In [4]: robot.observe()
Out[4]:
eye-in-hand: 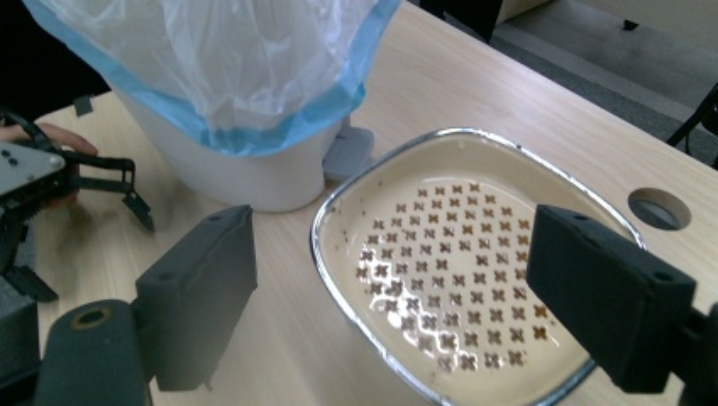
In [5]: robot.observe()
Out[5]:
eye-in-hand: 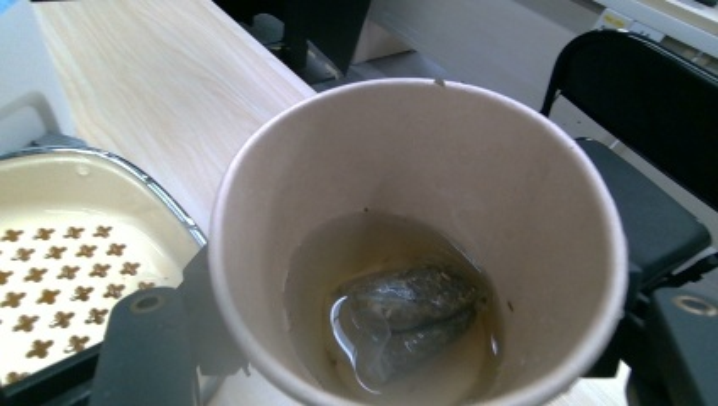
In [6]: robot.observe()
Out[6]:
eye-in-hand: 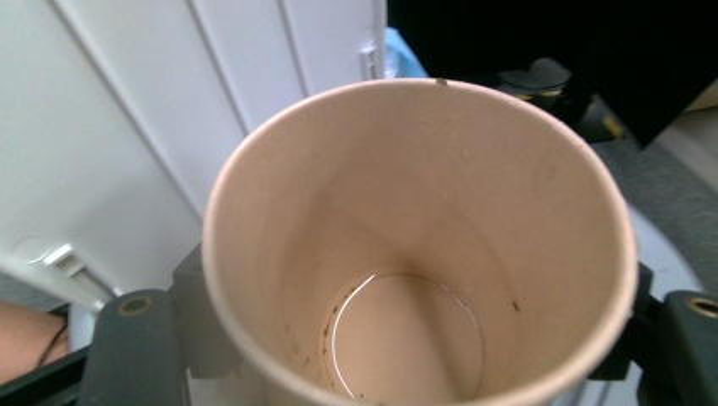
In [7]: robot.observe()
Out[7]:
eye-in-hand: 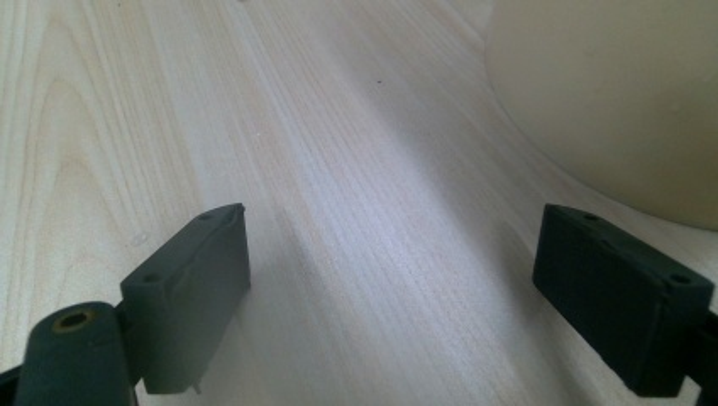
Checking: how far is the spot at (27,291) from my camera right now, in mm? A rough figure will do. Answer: 101mm.
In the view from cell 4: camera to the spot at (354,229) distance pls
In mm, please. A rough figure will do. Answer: 220mm.
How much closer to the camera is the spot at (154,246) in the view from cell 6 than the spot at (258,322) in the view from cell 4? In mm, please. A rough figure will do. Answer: 166mm.
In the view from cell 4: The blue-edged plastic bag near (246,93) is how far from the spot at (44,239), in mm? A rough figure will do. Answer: 305mm.
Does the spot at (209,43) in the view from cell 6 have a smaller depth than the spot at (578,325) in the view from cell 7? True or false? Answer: False.
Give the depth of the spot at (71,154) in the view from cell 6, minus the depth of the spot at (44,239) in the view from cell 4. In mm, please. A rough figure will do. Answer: -265mm.
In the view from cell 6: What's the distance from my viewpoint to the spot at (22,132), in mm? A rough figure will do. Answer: 94mm.
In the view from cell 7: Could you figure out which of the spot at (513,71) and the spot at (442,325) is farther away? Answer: The spot at (513,71).
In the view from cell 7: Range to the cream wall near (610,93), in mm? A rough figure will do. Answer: 94mm.
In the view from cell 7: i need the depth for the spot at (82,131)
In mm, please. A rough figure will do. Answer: 129mm.
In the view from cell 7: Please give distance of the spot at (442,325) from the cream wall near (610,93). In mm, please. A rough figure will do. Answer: 74mm.
